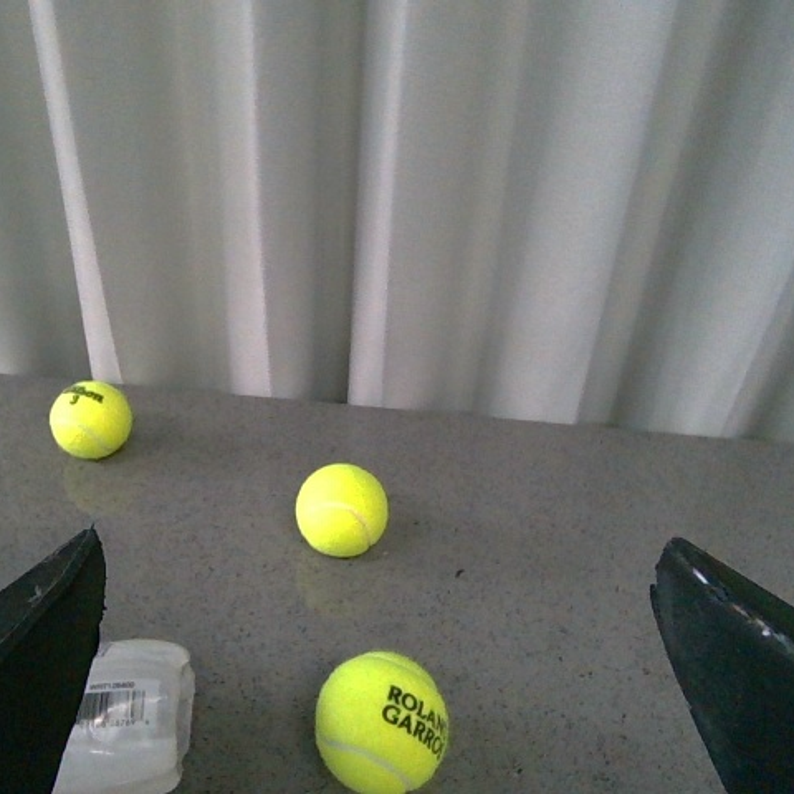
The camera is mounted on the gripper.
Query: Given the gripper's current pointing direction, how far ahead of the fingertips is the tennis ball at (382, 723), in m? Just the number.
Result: 0.114
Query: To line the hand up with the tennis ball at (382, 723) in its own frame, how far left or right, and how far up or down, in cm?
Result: right 2.3, down 21.2
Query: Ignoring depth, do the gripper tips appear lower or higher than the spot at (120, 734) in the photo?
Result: higher
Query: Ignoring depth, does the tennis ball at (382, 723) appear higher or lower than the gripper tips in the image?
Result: lower
